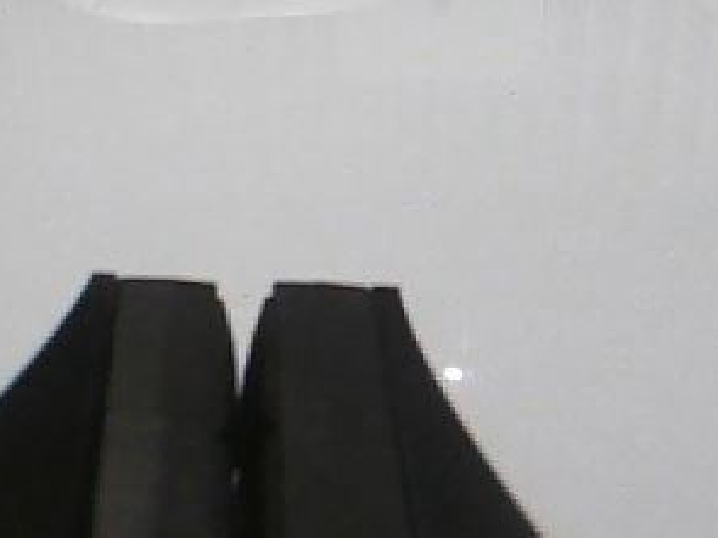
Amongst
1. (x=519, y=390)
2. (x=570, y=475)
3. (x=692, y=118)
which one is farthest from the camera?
(x=692, y=118)

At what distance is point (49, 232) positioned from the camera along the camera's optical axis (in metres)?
0.533

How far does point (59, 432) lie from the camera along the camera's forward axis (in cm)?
8.9

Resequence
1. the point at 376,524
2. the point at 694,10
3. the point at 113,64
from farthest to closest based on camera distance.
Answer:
the point at 694,10 → the point at 113,64 → the point at 376,524

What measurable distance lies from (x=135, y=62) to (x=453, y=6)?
9.02 inches

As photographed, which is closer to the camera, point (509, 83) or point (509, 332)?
point (509, 332)

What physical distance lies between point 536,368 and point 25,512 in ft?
1.239

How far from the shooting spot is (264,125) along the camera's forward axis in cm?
63.8

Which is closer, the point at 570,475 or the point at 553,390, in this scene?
the point at 570,475

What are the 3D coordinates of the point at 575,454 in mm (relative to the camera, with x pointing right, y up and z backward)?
(69, -58, -408)

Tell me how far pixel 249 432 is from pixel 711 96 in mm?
619

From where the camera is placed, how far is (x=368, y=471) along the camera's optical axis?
3.50 inches

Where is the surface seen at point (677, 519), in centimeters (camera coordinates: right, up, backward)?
(9.4, -7.3, -38.3)

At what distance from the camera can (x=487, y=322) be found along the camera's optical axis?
18.64 inches

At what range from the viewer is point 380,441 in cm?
9.3

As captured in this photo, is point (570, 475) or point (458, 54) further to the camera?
point (458, 54)

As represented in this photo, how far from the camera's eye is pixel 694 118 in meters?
0.646

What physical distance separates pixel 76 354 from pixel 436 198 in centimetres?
47.0

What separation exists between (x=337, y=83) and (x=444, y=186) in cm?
14.4

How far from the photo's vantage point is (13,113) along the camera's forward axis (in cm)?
65.6

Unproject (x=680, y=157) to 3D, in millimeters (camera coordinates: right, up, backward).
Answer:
(157, 56, -605)

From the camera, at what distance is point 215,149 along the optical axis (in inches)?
24.04

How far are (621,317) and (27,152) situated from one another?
0.311 metres
